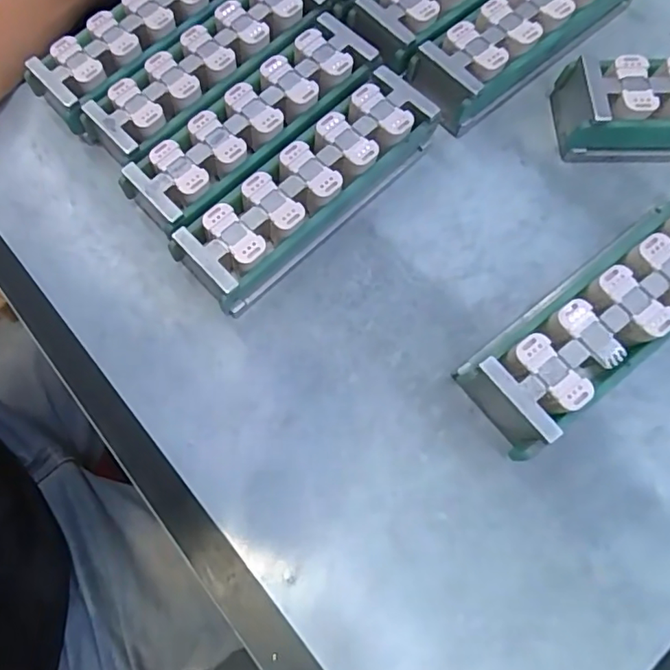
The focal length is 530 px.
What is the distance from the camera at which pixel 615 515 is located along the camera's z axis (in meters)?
0.349

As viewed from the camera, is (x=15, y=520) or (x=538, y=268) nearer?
(x=538, y=268)

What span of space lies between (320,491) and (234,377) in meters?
0.087

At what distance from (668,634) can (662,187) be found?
0.912ft

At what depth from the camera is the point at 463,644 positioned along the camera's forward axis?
324mm

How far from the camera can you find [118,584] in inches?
17.95

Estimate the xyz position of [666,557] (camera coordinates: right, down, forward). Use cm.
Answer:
(18.0, 12.2, 34.6)

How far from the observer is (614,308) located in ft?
1.094

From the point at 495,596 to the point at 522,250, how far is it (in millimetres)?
215

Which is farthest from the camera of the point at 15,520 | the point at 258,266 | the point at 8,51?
the point at 15,520

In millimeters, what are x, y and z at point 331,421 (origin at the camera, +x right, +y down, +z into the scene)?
(-6, 53, 343)

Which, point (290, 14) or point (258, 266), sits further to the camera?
point (290, 14)

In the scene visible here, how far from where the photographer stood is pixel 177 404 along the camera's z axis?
33.1 centimetres

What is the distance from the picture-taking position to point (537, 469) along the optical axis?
1.144ft

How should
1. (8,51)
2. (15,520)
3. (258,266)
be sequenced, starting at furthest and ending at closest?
(15,520) → (8,51) → (258,266)

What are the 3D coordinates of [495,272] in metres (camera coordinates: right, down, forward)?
(0.104, -0.045, 0.379)

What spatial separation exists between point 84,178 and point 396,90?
23.2 centimetres

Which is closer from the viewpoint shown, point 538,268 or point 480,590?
point 480,590

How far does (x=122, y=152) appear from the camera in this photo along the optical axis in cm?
32.8

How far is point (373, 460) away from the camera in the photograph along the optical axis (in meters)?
0.339

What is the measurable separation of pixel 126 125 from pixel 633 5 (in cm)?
41.9

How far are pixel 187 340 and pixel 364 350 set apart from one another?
0.382 ft

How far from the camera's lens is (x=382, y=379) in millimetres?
352
